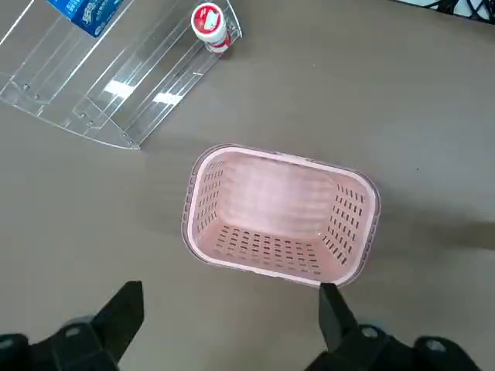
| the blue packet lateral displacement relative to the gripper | left: 20 cm |
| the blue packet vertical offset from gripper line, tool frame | up: 24 cm |
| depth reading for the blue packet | 38 cm |
